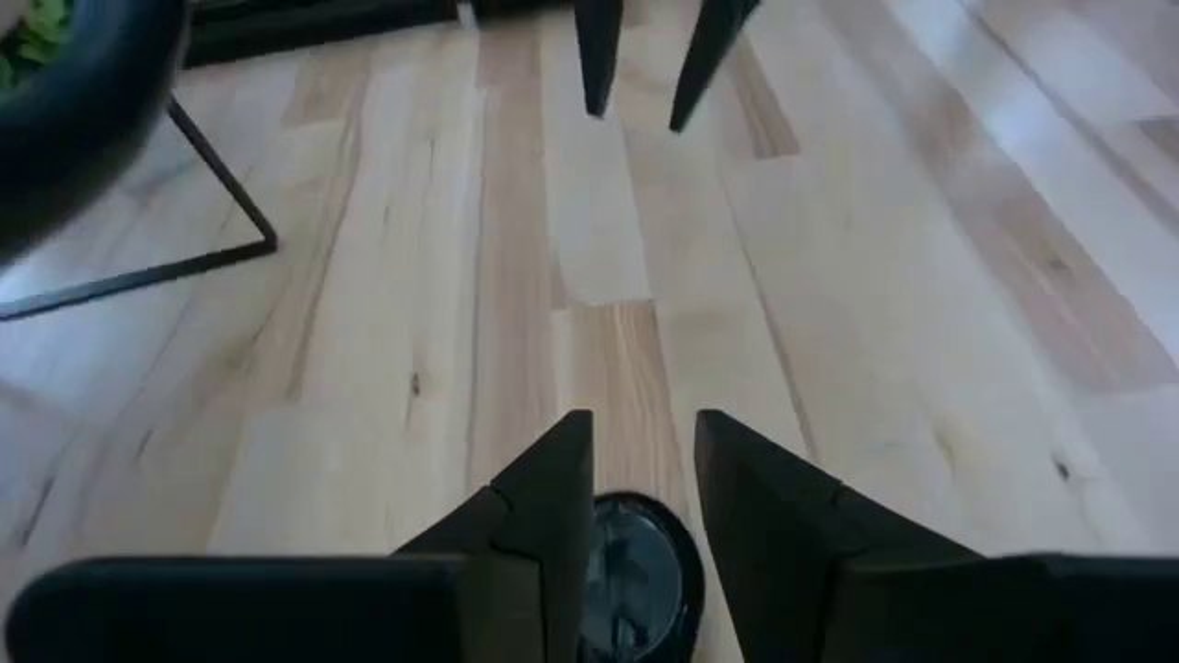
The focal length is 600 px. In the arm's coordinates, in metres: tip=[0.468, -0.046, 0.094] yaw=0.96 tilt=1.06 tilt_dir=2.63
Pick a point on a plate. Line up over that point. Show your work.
Plate: pixel (627, 555)
Going straight down, the gripper lands at: (685, 594)
Error right in the image ≈ -0.017 m
Error up in the image ≈ 0.012 m
Image right, in the arm's axes = (cos(yaw), sin(yaw)) = (cos(0.96), sin(0.96)) = (0.574, 0.819)
Image up, in the arm's axes = (-sin(yaw), cos(yaw)) = (-0.819, 0.574)
Move = error right · image right + error up · image up = -0.017 · (0.574, 0.819) + 0.012 · (-0.819, 0.574) = (-0.020, -0.007) m
New position = tip + move = (0.468, -0.046) + (-0.020, -0.007) = (0.448, -0.053) m
Length of the move = √((-0.020)² + (-0.007)²) = 0.021 m
Lined up before moving (within 0.02 m)? 0.021 ≥ 0.02, so no
